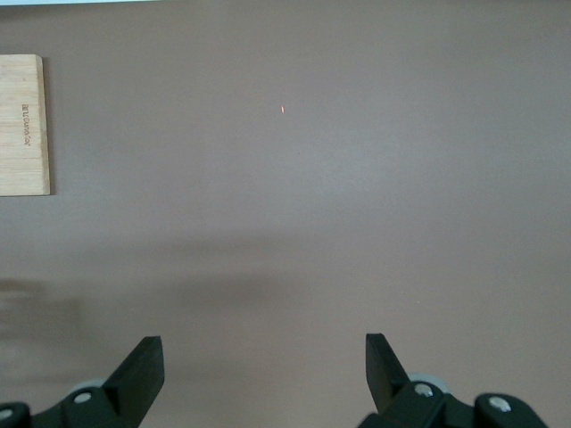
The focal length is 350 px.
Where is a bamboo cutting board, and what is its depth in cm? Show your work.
Location: (24, 171)
Edge pixels: (24, 54), (24, 194)
Apparent size = 194 - 54 = 140 px
True size ≈ 24.0 cm
Distance from the camera = focal length * true size / apparent size = 350 * 24.0 / 140 = 60.0 cm
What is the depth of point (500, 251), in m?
0.604
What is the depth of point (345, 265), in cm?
61.0
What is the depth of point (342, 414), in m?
0.624
